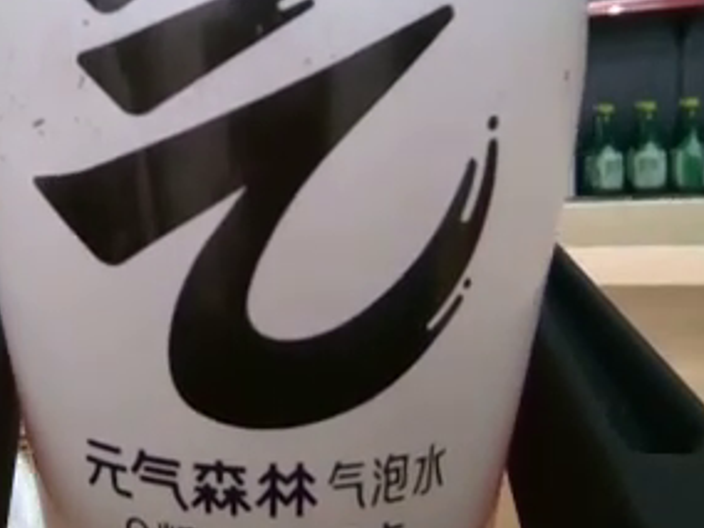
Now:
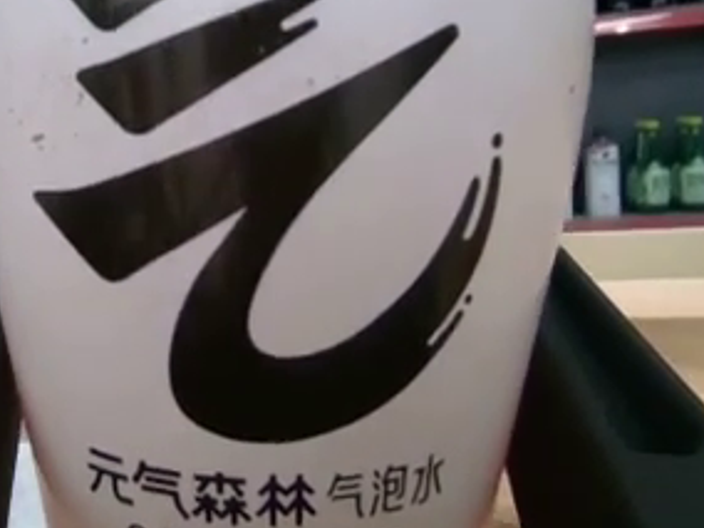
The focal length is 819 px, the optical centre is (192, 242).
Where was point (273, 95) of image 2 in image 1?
moved
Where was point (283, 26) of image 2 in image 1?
moved
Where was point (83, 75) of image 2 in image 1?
moved
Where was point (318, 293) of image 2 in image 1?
moved
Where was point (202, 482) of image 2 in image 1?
moved
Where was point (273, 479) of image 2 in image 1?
moved
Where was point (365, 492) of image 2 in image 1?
moved
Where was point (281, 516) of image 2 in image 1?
moved
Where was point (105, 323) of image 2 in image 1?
moved
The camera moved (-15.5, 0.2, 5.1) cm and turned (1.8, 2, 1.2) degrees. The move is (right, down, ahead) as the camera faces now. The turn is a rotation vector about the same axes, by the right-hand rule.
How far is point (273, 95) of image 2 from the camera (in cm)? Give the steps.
In image 1: it moved, so can't triangulate
Depth by eye ≈ 6.5 cm
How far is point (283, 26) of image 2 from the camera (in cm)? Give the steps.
In image 1: it moved, so can't triangulate
Depth by eye ≈ 6.4 cm
